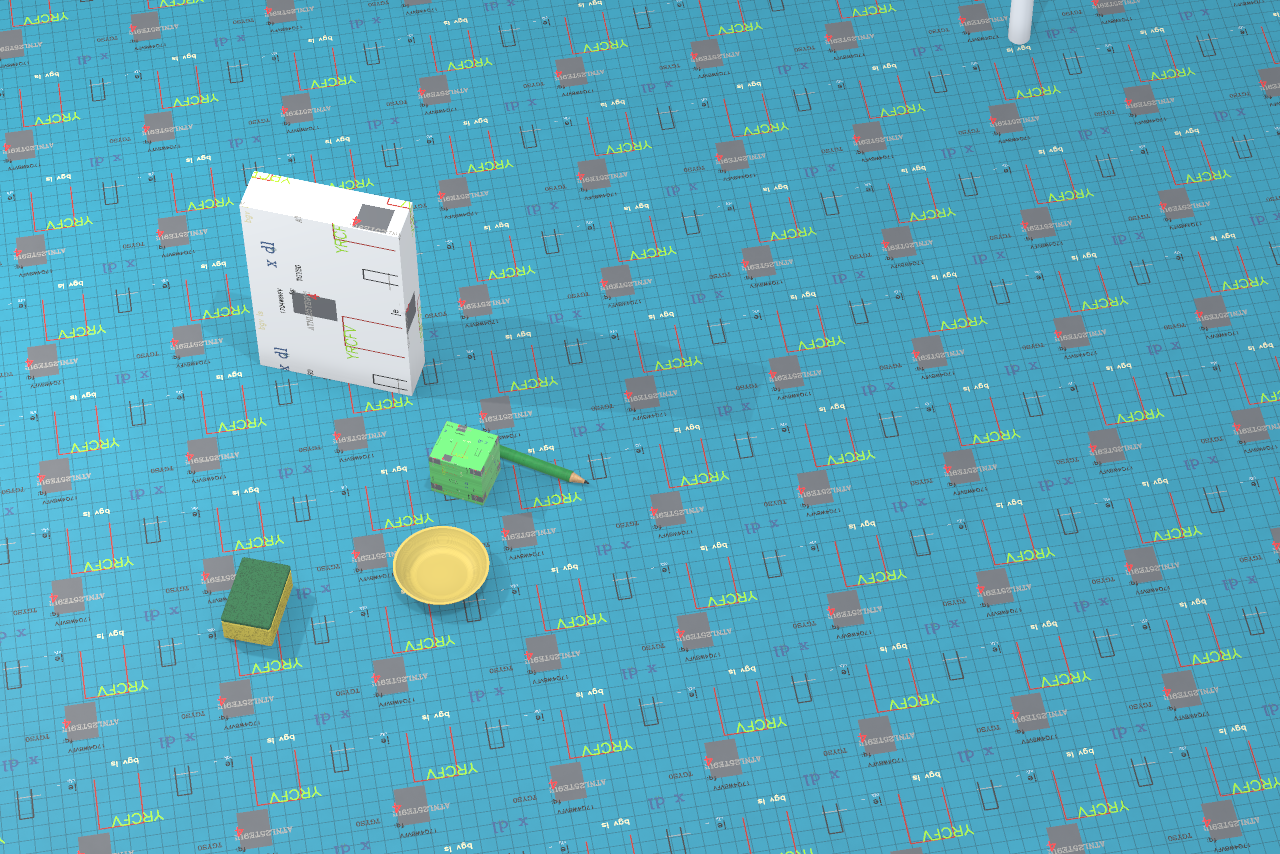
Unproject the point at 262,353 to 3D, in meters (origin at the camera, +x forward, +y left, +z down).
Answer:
(4.779, 0.449, -0.087)

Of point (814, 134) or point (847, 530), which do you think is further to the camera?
point (814, 134)

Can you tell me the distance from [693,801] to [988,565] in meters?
0.47

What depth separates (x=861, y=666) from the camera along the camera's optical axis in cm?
452.9

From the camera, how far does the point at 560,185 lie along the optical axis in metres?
4.97

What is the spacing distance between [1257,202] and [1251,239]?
6.1 cm

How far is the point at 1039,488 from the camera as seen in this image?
15.352 ft

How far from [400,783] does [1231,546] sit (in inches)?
39.27

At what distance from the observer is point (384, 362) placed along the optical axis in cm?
472.9

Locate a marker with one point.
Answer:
[540,465]

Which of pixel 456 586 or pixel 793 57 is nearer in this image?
pixel 456 586

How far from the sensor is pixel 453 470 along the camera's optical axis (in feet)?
15.21

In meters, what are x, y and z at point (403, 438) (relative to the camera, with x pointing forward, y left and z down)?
(4.730, 0.278, 0.014)

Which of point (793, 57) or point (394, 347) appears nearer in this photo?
point (394, 347)

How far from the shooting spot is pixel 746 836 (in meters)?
4.39

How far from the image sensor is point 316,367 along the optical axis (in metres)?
4.77

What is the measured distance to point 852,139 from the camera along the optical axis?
5011 mm

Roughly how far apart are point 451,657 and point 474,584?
9.7cm
